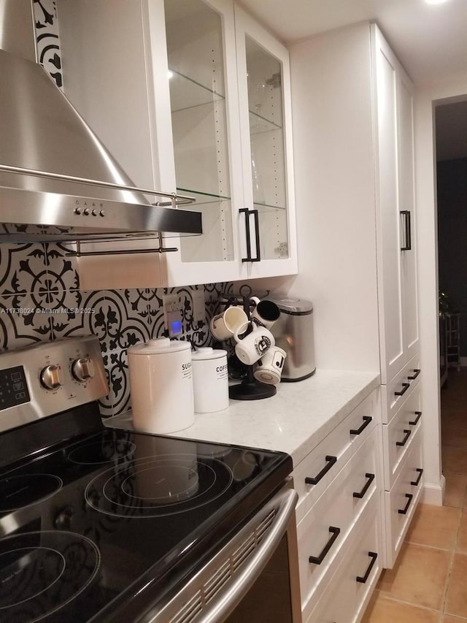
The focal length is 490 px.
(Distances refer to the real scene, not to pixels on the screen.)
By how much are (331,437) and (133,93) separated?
3.42 feet

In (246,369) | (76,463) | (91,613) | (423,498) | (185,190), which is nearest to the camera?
(91,613)

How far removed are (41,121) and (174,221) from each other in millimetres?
329

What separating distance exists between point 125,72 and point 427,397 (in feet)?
6.60

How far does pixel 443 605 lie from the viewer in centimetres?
180

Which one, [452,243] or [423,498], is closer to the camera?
[423,498]

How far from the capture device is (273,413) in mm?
1412

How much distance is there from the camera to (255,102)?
5.44 feet

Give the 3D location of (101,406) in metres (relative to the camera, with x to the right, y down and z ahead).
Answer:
(-0.38, 0.27, 1.41)

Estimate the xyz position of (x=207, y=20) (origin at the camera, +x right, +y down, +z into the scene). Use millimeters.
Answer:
(-75, -839, 1403)

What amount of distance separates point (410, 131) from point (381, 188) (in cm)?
70

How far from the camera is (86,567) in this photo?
2.31 feet

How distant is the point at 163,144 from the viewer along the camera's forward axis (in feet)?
3.89

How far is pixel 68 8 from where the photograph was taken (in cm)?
131

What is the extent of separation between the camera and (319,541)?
129cm

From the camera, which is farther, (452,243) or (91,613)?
(452,243)

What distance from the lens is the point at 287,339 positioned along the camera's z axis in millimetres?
1746

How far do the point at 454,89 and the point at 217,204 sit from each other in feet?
4.89

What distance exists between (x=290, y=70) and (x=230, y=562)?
5.52 feet

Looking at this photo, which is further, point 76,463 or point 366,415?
point 366,415

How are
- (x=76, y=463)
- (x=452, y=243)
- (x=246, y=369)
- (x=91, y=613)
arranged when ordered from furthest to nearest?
(x=452, y=243)
(x=246, y=369)
(x=76, y=463)
(x=91, y=613)

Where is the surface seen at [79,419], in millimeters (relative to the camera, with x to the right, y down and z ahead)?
(-405, 283, 1276)

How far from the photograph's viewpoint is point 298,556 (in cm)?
112
